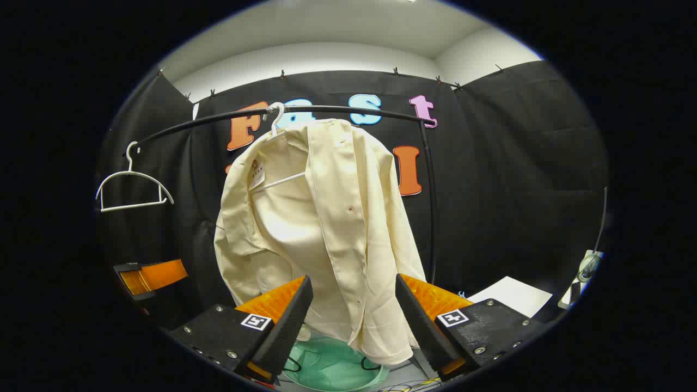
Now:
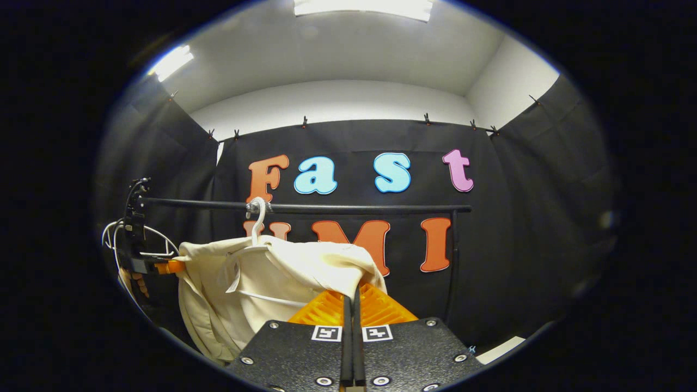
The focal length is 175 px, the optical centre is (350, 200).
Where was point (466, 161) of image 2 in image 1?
[430, 105]
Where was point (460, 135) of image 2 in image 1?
[425, 85]
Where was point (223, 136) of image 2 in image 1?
[199, 98]
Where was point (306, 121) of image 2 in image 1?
[283, 73]
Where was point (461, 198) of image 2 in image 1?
[427, 134]
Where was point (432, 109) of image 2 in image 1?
[402, 66]
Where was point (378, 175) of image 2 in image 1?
[352, 111]
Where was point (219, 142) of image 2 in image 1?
[194, 104]
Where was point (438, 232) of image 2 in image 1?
[409, 159]
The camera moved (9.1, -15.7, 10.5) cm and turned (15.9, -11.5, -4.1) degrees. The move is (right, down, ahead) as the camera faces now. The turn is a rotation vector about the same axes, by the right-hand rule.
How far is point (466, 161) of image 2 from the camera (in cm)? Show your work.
Same point in image 1: (430, 105)
Lens distortion: too large to triangulate
Estimated depth ≈ 89.5 cm
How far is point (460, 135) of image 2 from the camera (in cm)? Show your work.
Same point in image 1: (425, 85)
Lens distortion: too large to triangulate
Estimated depth ≈ 96.1 cm
